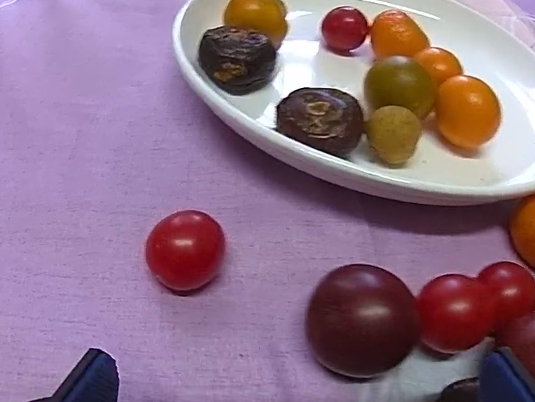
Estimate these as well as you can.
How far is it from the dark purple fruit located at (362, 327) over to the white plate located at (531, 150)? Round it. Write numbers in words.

seven inches

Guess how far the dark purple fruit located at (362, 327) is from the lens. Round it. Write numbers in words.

five inches

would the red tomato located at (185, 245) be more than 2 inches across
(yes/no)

no

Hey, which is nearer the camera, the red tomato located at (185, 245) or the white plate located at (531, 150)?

the red tomato

